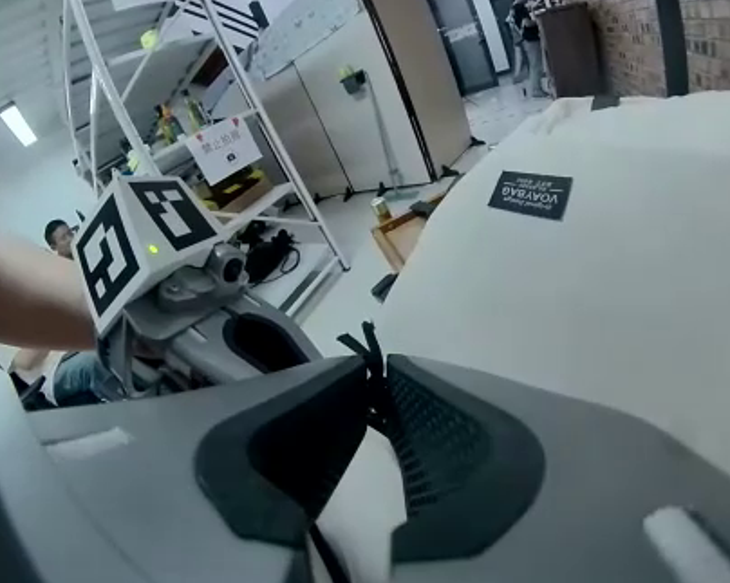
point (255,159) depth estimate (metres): 1.10
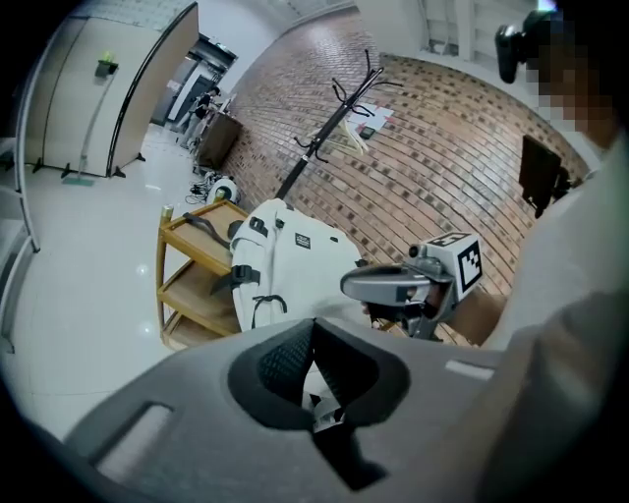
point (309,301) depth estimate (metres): 0.26
